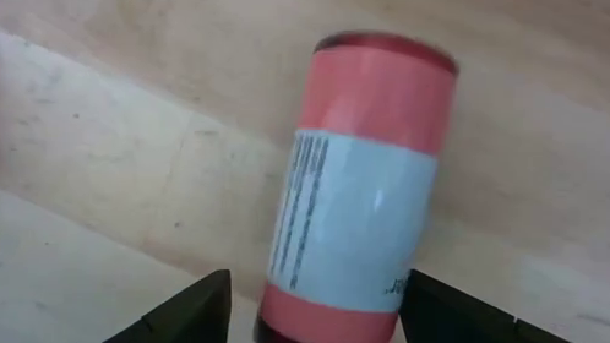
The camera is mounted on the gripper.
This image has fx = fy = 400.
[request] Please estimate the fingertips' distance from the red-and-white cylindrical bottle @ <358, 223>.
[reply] 1.2 in in a straight line.
